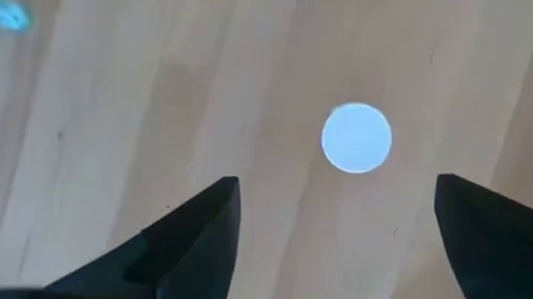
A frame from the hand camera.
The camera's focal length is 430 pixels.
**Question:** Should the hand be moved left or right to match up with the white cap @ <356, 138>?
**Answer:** right

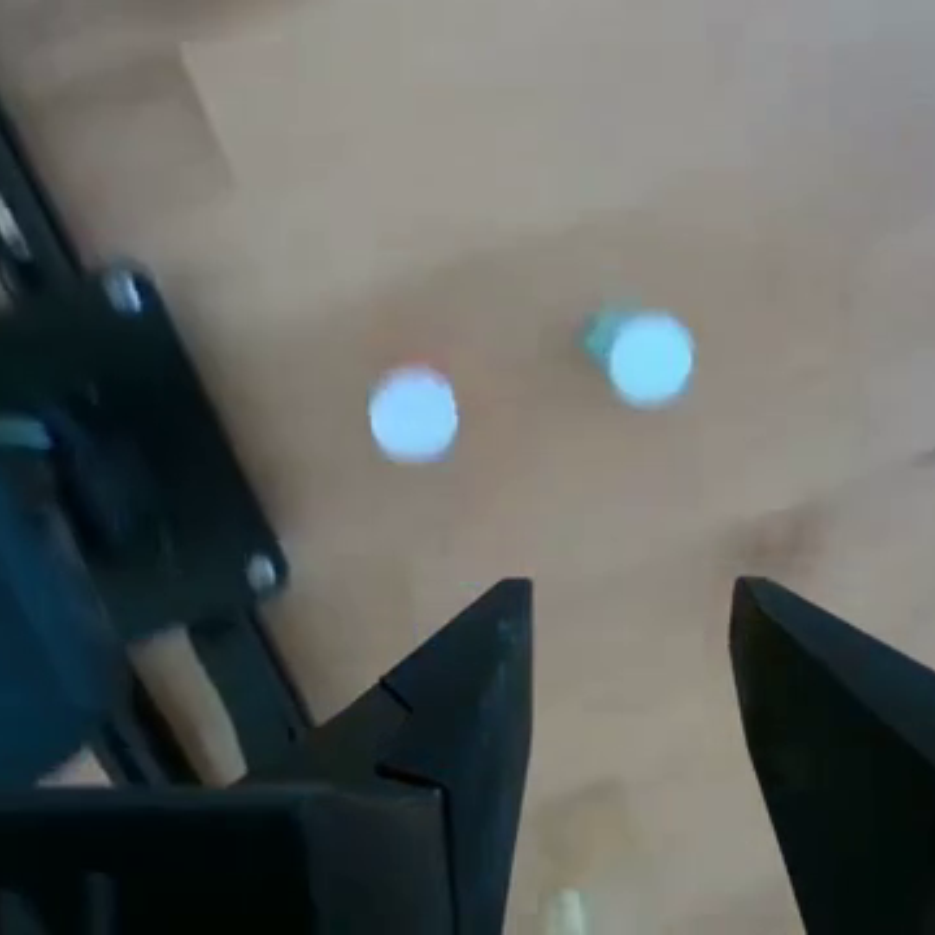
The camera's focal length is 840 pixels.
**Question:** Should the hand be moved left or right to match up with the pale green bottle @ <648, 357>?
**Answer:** right

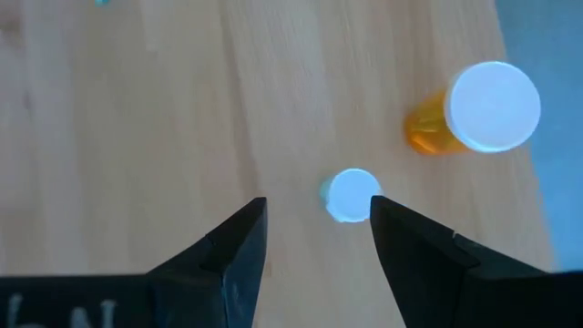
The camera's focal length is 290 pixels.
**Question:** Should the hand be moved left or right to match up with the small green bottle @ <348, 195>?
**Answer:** right

